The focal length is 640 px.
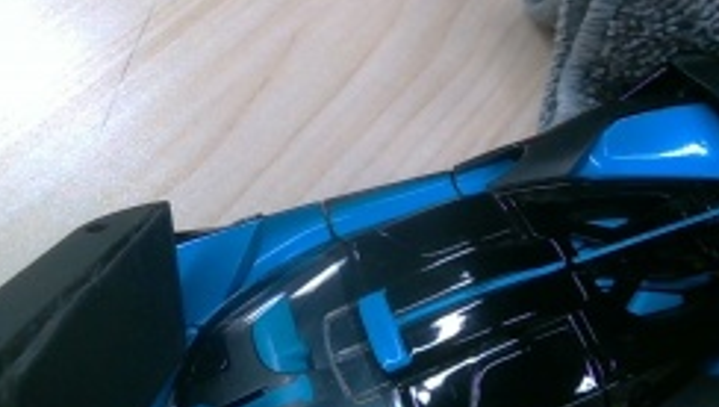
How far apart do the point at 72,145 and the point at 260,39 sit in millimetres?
55

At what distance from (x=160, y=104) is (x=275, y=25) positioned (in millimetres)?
40

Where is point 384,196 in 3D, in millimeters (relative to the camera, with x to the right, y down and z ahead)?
(5, -1, 114)

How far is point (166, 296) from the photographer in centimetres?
8.5

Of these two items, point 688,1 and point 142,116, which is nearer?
point 688,1

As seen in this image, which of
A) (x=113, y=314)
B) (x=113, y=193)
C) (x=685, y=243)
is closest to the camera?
(x=113, y=314)

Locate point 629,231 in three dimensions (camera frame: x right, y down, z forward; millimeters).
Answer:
(43, 4, 99)

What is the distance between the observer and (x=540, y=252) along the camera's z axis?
3.82 inches

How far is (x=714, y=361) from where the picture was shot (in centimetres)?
9.0

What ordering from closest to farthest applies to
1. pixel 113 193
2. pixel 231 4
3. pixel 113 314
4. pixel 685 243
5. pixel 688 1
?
1. pixel 113 314
2. pixel 685 243
3. pixel 688 1
4. pixel 113 193
5. pixel 231 4

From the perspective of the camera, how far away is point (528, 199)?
104mm

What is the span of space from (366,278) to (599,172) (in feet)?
0.151

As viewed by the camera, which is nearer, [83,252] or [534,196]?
[83,252]

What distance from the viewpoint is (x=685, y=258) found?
0.095 meters

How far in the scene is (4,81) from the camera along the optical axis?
167 millimetres

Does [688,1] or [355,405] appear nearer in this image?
[355,405]

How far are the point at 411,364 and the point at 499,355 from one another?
0.041ft

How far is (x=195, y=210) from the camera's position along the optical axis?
0.143m

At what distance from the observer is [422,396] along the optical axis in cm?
8.8

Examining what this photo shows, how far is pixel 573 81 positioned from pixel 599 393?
0.072 metres

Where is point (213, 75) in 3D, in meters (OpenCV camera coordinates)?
(-0.037, -0.033, 0.168)

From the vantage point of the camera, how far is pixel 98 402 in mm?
71

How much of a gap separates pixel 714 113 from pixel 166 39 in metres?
0.136
